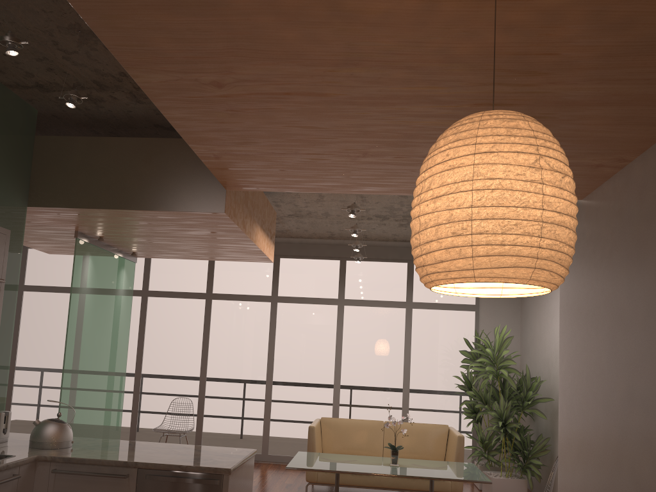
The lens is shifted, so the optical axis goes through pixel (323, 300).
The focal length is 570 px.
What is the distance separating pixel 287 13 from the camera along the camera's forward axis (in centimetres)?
203

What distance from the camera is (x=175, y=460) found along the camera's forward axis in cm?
349

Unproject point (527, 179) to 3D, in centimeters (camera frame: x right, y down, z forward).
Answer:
(46, -27, 127)

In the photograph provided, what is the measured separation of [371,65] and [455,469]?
4.26 metres

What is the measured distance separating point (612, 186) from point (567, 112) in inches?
41.6

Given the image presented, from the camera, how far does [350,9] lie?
78.3 inches

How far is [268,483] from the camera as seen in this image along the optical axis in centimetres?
700

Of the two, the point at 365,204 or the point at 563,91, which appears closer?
the point at 563,91

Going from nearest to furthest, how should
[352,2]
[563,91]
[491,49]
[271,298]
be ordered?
[352,2] → [491,49] → [563,91] → [271,298]

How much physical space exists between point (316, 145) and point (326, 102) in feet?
1.82

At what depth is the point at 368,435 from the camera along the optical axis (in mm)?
7063

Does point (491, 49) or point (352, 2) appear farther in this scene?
point (491, 49)

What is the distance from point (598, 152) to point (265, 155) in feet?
6.29

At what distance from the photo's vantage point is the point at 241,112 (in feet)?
9.45

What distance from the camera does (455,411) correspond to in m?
8.23

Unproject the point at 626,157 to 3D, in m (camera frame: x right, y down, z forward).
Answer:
(1.72, -0.81, 3.20)

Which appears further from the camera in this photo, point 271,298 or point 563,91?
point 271,298

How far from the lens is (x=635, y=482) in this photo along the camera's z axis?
305 centimetres

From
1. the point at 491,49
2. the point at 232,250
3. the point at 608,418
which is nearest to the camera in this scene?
the point at 491,49

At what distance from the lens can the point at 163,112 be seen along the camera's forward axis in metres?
2.93

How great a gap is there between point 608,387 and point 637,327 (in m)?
0.52

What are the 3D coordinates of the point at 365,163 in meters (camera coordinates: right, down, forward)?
(0.26, -0.86, 3.53)

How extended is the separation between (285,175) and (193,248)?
2.23 metres
